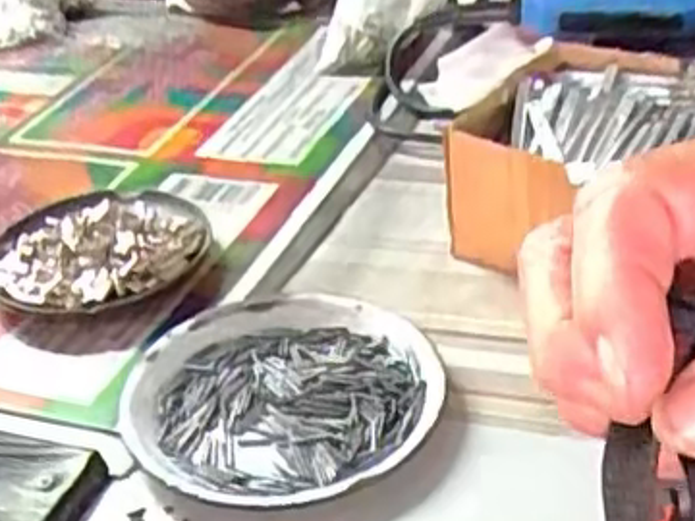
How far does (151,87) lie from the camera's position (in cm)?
78.5

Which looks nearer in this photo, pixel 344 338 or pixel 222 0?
pixel 344 338

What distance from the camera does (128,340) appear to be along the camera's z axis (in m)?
0.521

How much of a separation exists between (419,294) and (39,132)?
33.8cm

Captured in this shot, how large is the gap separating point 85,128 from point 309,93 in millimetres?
153

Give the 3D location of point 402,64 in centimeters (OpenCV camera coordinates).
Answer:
(3.7, -13.2, 75.5)

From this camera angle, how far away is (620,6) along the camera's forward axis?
669 mm

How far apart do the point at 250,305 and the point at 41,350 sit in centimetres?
10.4

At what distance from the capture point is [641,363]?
0.606ft

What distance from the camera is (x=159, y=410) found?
473 millimetres

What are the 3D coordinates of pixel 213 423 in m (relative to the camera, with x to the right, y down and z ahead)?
(-0.057, 0.070, 0.463)

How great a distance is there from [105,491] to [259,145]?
0.301m

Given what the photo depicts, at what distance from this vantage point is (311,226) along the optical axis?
0.604 meters

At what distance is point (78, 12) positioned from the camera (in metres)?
0.897

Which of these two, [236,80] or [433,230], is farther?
[236,80]

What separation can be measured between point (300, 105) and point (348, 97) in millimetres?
33

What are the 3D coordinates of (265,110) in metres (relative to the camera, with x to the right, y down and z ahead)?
(-0.054, -0.097, 0.728)

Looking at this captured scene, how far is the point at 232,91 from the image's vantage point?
754mm

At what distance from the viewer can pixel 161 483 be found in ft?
1.427

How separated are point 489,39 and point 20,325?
0.357 meters

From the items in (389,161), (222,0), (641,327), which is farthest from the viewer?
(222,0)

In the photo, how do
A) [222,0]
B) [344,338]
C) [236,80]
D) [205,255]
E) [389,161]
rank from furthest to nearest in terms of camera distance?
[222,0] → [236,80] → [389,161] → [205,255] → [344,338]

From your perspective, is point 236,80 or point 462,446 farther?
point 236,80
